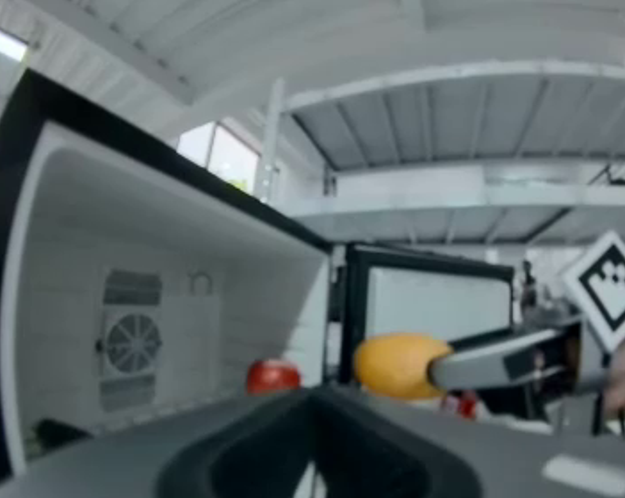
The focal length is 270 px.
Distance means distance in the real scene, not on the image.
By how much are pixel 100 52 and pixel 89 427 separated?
7.661 ft

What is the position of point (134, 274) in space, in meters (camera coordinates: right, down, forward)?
(-0.242, 0.035, 0.324)

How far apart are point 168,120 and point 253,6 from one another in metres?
1.43

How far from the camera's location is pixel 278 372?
0.34m

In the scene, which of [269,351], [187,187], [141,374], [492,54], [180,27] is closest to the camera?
[187,187]

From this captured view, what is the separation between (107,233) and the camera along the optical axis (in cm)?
27.8

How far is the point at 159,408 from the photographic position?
1.106 ft

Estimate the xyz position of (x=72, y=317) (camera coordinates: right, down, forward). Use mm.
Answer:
(-278, 79, 242)

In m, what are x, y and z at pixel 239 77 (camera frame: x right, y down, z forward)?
(-0.589, -1.408, 1.939)

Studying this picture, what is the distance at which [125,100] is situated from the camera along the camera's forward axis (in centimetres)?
216.7

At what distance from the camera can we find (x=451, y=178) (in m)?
3.22

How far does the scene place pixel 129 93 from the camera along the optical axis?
6.825 ft

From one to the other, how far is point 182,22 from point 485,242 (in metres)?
2.29

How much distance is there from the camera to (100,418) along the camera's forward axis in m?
0.25

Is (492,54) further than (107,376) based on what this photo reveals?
Yes

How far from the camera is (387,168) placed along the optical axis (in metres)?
1.36

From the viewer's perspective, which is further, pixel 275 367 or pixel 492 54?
pixel 492 54

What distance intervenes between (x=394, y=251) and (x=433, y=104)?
0.76m

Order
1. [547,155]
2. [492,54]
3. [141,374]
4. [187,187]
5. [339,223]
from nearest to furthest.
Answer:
1. [187,187]
2. [141,374]
3. [339,223]
4. [547,155]
5. [492,54]

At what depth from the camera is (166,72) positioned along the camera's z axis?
1845 mm

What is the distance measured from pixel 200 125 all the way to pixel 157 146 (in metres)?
2.69

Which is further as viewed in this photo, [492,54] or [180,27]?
[180,27]

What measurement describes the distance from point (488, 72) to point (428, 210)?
19.12 inches
